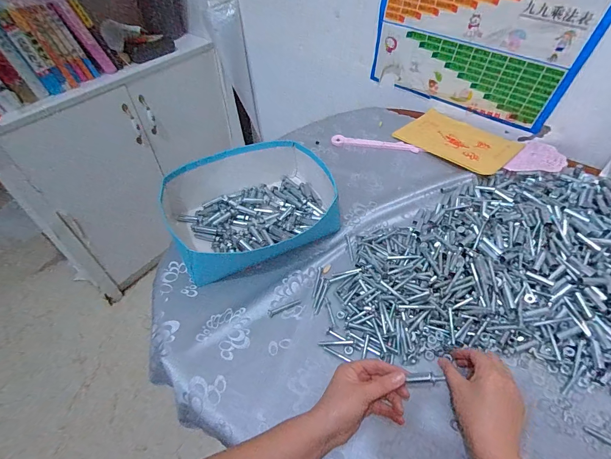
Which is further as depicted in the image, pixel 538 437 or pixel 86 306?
pixel 86 306

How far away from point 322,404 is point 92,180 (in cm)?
113.2

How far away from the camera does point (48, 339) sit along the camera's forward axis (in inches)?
51.86

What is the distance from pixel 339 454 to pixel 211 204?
0.467 meters

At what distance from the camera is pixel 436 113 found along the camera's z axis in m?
0.899

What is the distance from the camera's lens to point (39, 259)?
52.57 inches

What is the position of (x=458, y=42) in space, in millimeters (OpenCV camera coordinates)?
(365, -445, 765)

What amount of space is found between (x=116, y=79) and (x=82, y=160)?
0.943ft

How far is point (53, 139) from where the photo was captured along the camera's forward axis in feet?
3.153

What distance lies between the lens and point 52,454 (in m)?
1.002

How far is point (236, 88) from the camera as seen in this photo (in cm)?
129.4

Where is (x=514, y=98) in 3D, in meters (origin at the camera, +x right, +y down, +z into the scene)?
(0.501, -0.313, 0.770)

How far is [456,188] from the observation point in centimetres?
69.8

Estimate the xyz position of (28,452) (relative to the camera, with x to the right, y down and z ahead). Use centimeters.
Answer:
(-87.0, 69.9, 100.8)

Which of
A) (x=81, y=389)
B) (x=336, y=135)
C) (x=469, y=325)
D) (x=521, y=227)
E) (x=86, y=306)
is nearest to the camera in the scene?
(x=469, y=325)

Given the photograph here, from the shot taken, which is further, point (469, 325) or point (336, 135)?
point (336, 135)

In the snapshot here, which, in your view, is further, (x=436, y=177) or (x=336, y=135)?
(x=336, y=135)

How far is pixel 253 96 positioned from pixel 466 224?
106.0 cm

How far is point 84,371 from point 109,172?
0.737 m

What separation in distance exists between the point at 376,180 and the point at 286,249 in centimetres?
28.5

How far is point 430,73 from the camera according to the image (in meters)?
0.846

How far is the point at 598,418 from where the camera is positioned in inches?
16.32

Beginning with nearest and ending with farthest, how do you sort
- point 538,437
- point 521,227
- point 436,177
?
point 538,437, point 521,227, point 436,177
